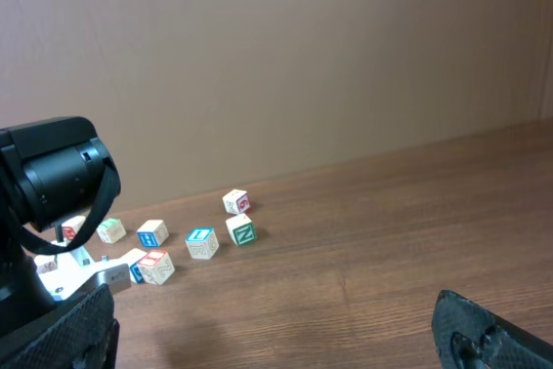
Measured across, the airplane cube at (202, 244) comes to 3.8 cm.
